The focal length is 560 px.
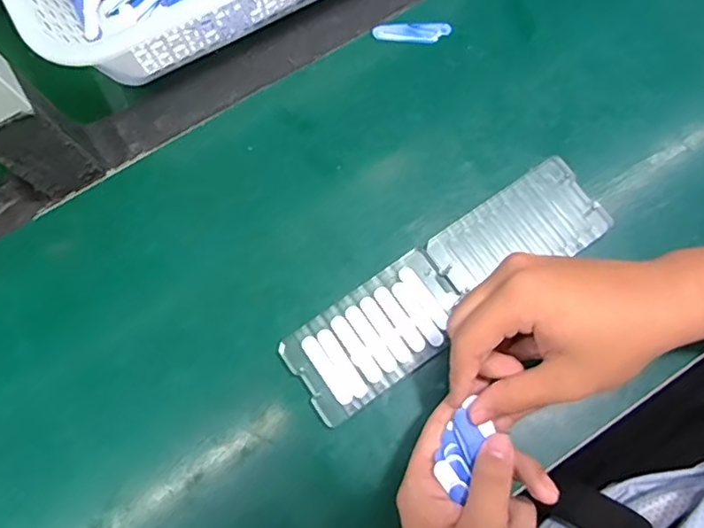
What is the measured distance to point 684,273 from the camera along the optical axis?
29.1 cm

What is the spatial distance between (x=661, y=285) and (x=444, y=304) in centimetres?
14.2

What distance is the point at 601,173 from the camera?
41.2cm

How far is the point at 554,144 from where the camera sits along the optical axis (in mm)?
419

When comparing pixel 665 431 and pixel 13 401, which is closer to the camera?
pixel 13 401

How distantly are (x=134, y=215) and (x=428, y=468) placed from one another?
0.275m

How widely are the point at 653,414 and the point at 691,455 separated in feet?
0.133

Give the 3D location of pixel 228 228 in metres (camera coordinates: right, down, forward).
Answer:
(-0.090, -0.026, 0.419)

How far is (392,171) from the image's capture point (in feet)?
1.385

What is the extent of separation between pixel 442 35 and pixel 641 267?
257mm

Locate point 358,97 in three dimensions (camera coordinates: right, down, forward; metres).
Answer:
(0.005, -0.129, 0.438)

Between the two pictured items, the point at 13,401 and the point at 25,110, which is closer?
the point at 25,110

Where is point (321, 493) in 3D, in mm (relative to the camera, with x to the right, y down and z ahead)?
(-19, 150, 368)

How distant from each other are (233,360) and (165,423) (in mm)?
61

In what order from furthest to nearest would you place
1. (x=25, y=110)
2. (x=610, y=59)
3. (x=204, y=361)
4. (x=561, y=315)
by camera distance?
(x=610, y=59) → (x=204, y=361) → (x=25, y=110) → (x=561, y=315)

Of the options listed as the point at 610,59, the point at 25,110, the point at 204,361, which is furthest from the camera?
the point at 610,59

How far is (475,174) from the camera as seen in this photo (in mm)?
419

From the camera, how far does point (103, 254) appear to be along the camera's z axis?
417mm

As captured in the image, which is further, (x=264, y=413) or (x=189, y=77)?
(x=189, y=77)

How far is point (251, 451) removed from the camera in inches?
14.91

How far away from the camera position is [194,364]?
0.395m

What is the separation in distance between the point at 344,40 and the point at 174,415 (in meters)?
0.312

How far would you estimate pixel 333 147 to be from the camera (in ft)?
1.412
